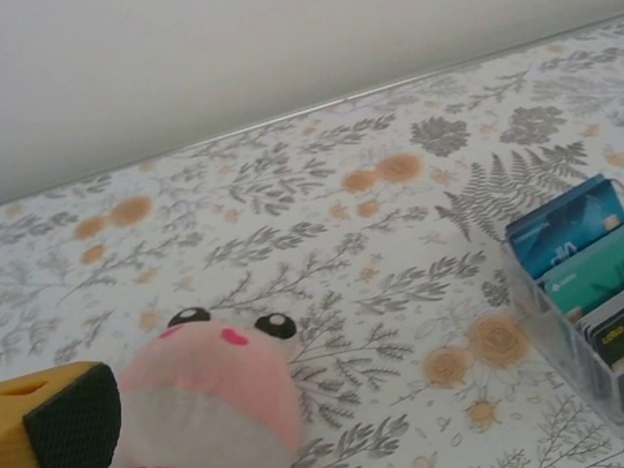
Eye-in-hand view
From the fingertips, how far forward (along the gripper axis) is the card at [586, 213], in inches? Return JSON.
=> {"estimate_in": 9.6}
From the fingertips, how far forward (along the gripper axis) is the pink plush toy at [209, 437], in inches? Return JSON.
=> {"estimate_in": 4.7}
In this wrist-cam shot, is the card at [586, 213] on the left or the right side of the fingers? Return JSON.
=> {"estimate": "right"}
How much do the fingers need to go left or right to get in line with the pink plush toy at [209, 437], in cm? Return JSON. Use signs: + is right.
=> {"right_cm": -8.2}
